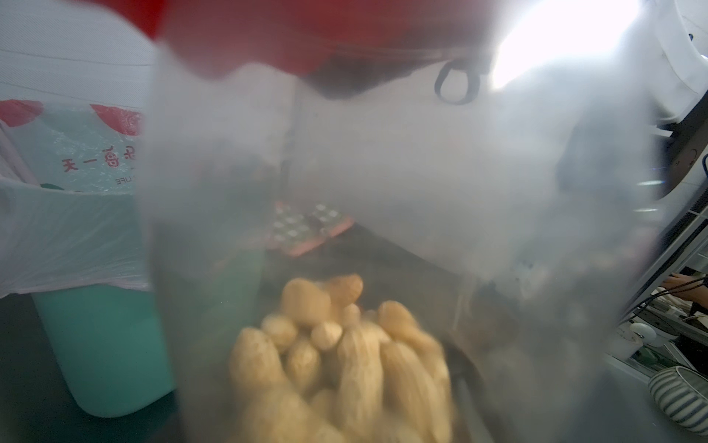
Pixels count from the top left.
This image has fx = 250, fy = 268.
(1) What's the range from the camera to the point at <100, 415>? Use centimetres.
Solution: 25.1
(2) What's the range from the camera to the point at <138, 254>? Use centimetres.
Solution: 17.9
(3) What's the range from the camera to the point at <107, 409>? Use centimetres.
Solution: 24.7
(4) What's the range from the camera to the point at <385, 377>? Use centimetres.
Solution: 7.3
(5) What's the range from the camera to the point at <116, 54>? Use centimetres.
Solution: 44.1
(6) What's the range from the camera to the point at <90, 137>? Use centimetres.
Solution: 25.0
